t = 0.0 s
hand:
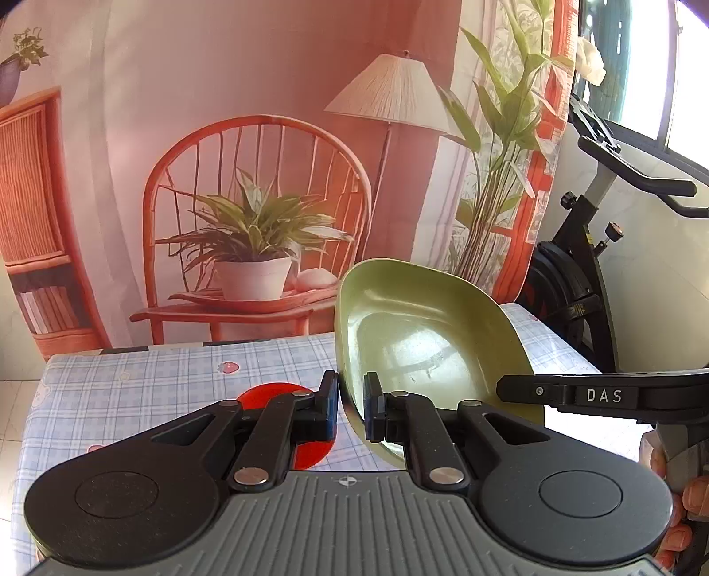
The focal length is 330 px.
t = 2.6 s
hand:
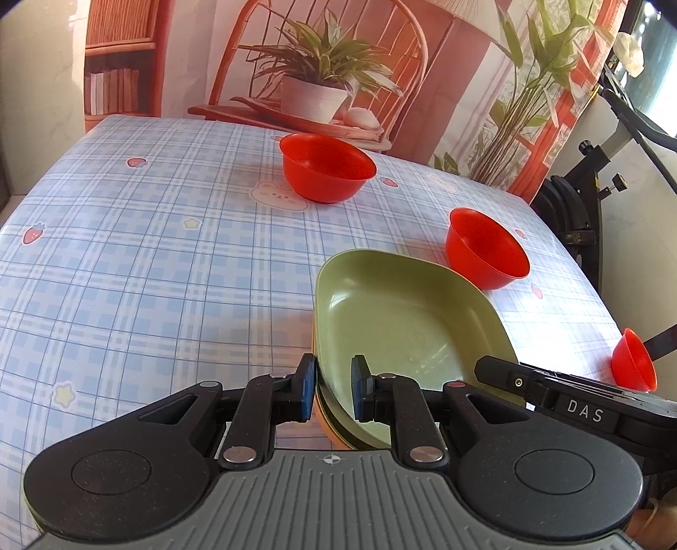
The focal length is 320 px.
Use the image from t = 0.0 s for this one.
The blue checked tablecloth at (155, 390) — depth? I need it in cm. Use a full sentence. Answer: The blue checked tablecloth at (155, 390) sits 38.7 centimetres from the camera.
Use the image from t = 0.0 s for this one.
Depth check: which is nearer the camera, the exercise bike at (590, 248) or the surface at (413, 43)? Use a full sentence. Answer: Between the exercise bike at (590, 248) and the surface at (413, 43), the lens is nearest to the surface at (413, 43).
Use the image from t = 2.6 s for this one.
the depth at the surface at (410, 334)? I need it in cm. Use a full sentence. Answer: The image puts the surface at (410, 334) at a depth of 20.6 centimetres.
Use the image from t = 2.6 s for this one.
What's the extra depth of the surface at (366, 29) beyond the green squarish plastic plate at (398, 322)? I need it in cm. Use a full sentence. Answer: From the viewpoint, the surface at (366, 29) is farther than the green squarish plastic plate at (398, 322) by approximately 26.4 centimetres.
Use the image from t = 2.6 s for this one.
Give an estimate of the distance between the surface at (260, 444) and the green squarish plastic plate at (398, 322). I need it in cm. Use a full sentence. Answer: The segment joining the surface at (260, 444) and the green squarish plastic plate at (398, 322) has a length of 15.9 centimetres.
